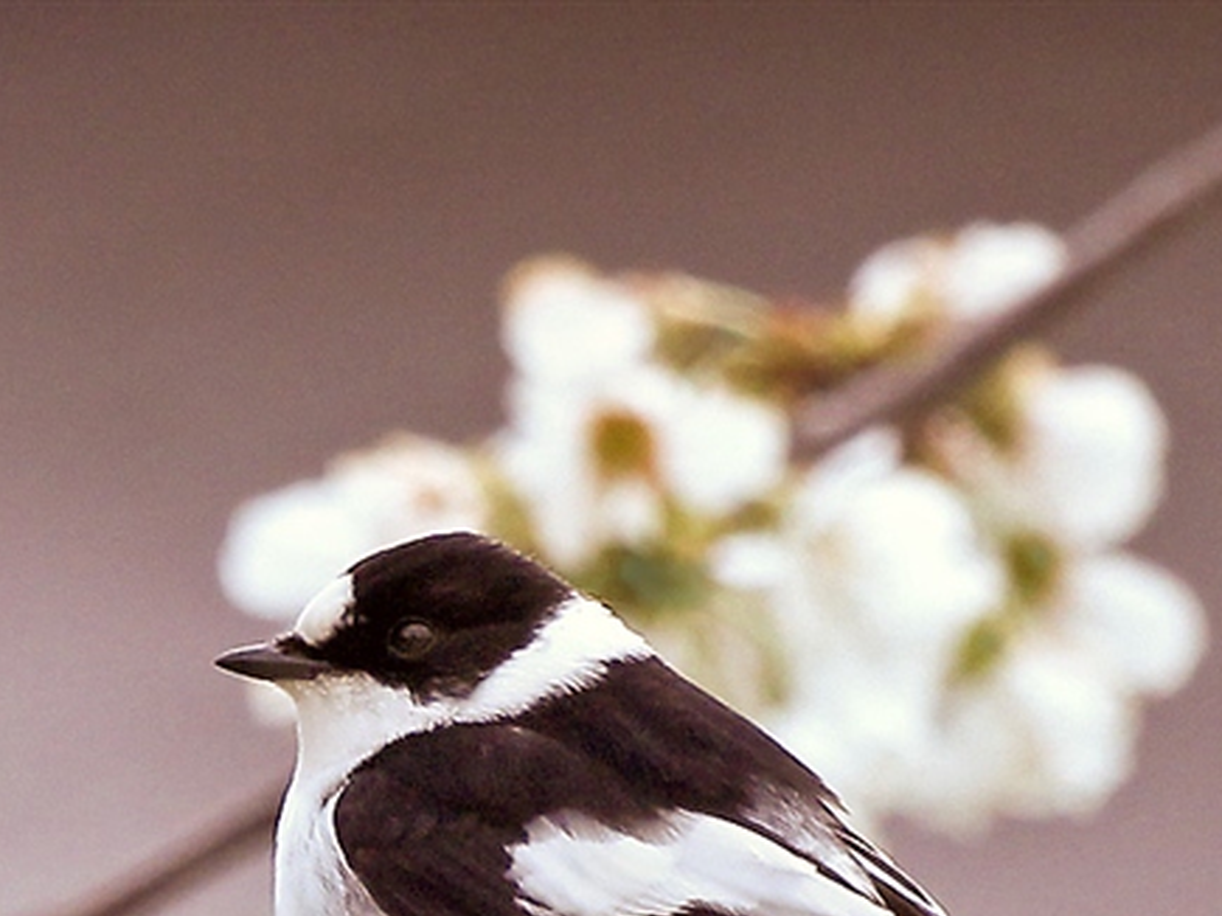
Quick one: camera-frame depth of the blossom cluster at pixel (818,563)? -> Approximately 0.589 m.
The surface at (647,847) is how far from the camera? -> Approximately 0.522 m.
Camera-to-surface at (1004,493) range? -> Approximately 0.627 m.
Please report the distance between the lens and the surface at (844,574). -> Approximately 0.589 m.
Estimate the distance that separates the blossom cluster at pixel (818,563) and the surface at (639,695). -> Approximately 0.054 m.
